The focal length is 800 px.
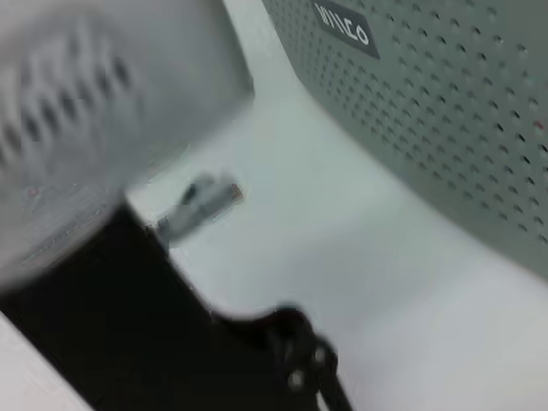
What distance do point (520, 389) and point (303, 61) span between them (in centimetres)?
22.0

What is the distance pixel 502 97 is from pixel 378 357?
0.413ft

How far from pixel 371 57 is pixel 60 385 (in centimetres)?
21.4

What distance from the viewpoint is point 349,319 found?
0.354m

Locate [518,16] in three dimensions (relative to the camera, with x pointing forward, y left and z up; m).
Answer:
(0.226, -0.070, 0.054)

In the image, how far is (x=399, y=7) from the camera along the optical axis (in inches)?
11.18

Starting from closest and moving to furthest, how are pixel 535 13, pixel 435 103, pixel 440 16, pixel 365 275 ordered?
pixel 535 13 → pixel 440 16 → pixel 435 103 → pixel 365 275

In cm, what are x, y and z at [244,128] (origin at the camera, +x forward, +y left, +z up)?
(49.3, 1.8, 4.7)

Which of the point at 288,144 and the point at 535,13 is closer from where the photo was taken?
the point at 535,13

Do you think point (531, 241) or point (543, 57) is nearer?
point (543, 57)

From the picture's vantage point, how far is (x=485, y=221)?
336 mm

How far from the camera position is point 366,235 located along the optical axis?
15.22 inches

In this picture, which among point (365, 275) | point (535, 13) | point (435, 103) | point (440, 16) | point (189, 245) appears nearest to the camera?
point (535, 13)

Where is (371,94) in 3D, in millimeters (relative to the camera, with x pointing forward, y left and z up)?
(358, -44, 50)

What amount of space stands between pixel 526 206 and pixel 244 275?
0.502 ft

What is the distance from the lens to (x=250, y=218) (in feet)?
1.406

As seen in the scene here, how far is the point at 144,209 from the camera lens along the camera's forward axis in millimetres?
470

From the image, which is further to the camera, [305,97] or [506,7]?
[305,97]

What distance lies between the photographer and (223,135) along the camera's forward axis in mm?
497

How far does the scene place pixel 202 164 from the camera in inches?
19.01

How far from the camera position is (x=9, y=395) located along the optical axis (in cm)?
40.1

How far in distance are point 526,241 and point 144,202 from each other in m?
0.239

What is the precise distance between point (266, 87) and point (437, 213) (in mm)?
181
